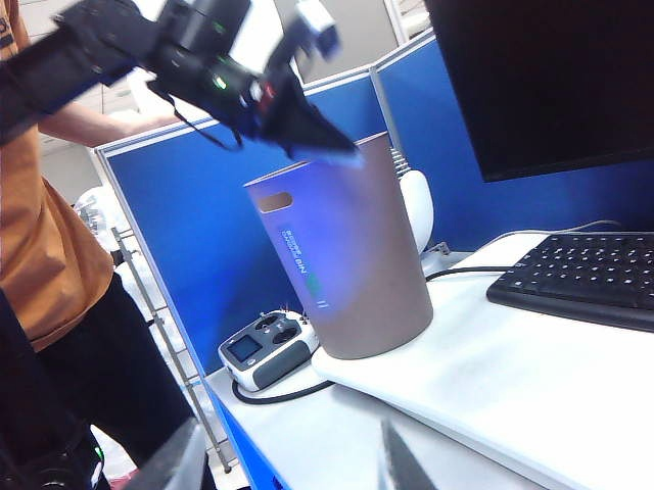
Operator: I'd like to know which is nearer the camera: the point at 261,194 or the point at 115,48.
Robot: The point at 115,48.
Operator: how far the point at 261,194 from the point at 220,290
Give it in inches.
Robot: 14.6 inches.
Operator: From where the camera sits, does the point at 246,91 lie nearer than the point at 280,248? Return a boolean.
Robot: True
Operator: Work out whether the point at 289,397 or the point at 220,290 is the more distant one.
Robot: The point at 220,290.
